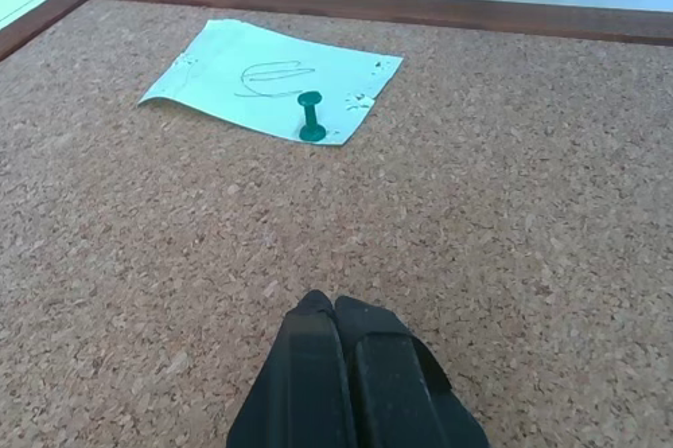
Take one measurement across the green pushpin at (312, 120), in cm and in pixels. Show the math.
Physical size: about 1.4 cm
Edges: (311, 91), (313, 141)
Size in pixels = sqrt((313 - 311)^2 + (141 - 91)^2) = 50 px
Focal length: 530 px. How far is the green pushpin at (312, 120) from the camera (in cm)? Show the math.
Depth = focal length * physical size / size in pixels = 530 * 1.4 / 50 = 14.8 cm
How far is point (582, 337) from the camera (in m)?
0.10
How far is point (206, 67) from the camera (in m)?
0.18
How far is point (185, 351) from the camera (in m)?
0.11
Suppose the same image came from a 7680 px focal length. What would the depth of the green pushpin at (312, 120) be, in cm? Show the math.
Depth = focal length * physical size / size in pixels = 7680 * 1.4 / 50 = 215.0 cm
